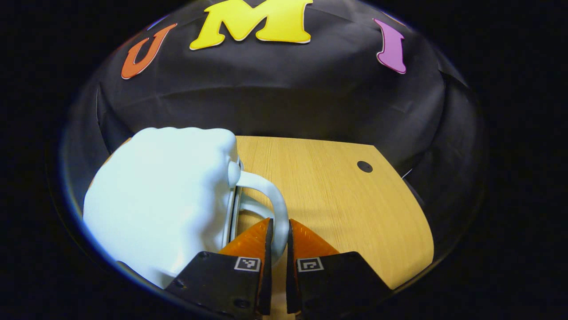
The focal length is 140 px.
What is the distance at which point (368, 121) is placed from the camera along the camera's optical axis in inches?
15.73

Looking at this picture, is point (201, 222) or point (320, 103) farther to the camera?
point (320, 103)

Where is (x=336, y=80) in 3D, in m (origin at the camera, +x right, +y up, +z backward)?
(0.147, 0.253, -0.308)

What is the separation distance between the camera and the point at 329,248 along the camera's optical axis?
3.26 inches

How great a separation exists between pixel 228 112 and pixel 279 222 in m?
0.358

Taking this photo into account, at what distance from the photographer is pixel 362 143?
0.470 meters

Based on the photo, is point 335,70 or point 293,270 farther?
point 335,70

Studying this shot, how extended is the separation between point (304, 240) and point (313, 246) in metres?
0.011

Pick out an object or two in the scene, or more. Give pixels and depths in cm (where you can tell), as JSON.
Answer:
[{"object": "wooden table", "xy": [346, 209], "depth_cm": 26.0}, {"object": "small white suitcase", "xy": [164, 195]}]

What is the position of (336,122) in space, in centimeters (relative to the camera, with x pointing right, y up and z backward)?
(16.6, 14.1, -40.5)

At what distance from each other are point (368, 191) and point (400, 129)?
1.198ft

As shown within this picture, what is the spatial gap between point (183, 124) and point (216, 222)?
417 mm

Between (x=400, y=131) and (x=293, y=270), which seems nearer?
(x=293, y=270)

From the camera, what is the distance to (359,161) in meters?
0.396

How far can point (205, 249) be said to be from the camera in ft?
0.276

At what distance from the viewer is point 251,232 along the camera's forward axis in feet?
0.356

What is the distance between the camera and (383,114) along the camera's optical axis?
1.242ft

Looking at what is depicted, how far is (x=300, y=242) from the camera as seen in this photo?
0.094m
